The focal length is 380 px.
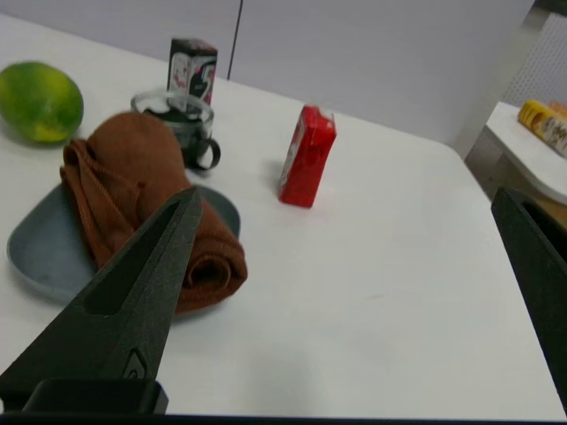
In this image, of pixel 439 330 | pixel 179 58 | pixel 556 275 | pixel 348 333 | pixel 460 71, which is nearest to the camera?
pixel 556 275

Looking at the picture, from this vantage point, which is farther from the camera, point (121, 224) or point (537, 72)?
point (537, 72)

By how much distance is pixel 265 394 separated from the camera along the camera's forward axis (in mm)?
223

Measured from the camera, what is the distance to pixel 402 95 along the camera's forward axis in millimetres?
618

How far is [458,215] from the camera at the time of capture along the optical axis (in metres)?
0.461

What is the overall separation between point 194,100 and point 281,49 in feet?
0.832

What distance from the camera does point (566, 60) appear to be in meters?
1.231

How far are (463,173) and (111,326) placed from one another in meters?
0.599

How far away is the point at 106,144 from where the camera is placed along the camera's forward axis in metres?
0.261

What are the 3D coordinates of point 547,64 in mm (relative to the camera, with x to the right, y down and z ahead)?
(909, -510, 1244)

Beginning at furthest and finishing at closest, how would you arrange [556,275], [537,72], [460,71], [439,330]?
[537,72]
[460,71]
[439,330]
[556,275]

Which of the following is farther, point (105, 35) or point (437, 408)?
point (105, 35)

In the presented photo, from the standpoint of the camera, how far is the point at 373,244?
1.207 ft

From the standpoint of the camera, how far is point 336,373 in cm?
24.5

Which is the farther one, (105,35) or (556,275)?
(105,35)

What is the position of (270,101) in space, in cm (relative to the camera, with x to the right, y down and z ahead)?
(-2.0, -17.5, 60.6)

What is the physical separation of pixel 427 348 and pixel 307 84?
468 millimetres

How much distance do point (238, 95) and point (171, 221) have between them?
51.9 centimetres

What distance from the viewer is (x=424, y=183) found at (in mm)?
511

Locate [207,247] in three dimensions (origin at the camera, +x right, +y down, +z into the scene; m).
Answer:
(-0.041, 0.019, 0.215)

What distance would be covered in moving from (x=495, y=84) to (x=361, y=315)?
1.672ft

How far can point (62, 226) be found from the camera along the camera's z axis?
11.02 inches

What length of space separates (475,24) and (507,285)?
1.320 feet
